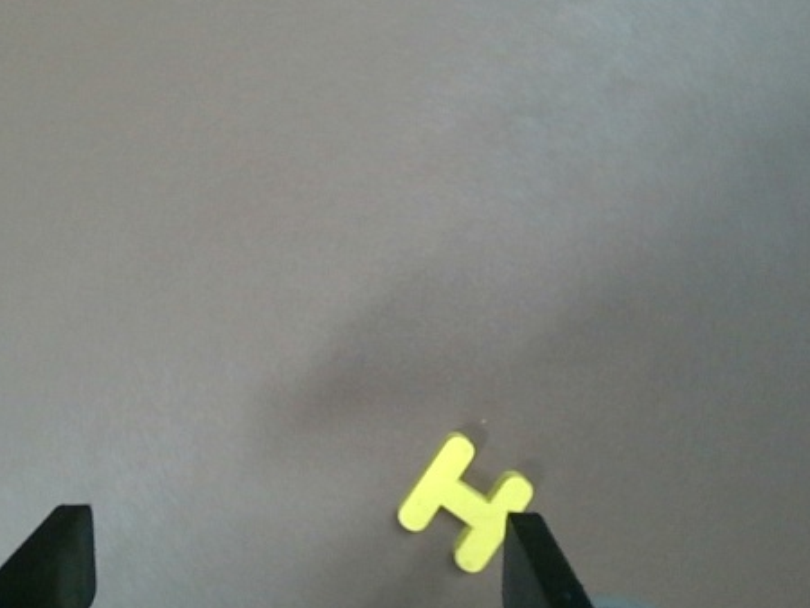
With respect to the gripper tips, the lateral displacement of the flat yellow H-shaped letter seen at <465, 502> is 5 centimetres right.
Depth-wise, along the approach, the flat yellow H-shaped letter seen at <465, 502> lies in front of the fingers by 4 centimetres.
